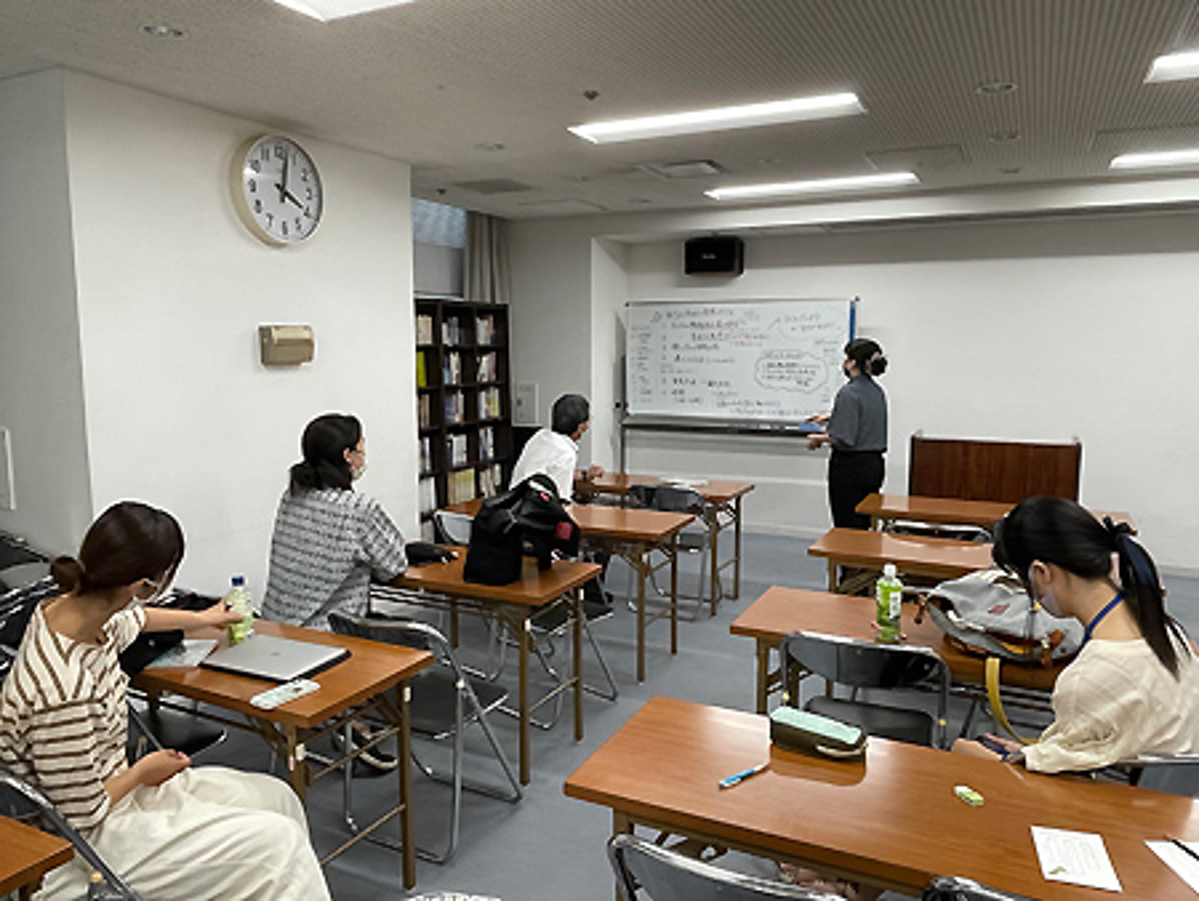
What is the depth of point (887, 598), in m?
2.537
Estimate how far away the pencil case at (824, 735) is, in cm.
184.6
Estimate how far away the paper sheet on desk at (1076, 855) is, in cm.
146.0
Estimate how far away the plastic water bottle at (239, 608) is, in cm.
252.1
